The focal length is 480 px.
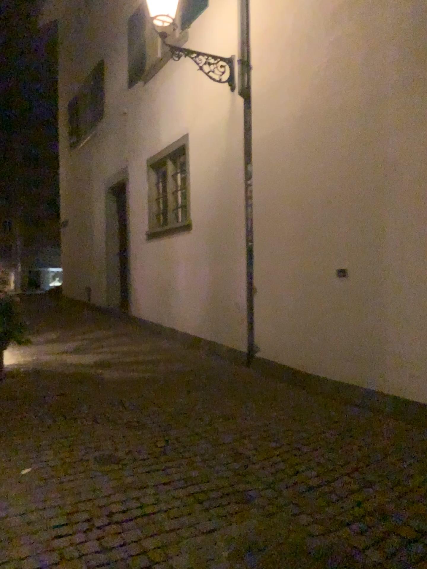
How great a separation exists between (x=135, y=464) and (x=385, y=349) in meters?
2.29

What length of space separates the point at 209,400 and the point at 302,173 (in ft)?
8.14

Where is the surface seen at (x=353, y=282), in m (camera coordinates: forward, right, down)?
(4.39, 1.30, 0.04)

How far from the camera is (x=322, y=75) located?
4.68m

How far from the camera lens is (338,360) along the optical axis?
15.0 feet

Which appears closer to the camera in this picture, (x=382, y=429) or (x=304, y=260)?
(x=382, y=429)

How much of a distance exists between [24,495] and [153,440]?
1.09 m

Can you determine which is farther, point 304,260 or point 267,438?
point 304,260

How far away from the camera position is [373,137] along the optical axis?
416cm

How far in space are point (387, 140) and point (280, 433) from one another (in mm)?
2585

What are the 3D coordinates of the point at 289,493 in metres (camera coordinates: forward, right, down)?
(2.87, 0.46, 1.29)

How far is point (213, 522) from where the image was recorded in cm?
254

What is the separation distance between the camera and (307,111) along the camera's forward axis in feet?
16.0

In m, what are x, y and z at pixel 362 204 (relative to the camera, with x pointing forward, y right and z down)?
(4.29, 1.35, -0.66)

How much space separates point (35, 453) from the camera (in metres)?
3.33

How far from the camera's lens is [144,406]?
14.5 feet

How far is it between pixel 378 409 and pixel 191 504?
2.05 m

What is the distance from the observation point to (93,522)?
98.7 inches

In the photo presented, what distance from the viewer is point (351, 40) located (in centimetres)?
436

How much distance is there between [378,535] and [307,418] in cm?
157
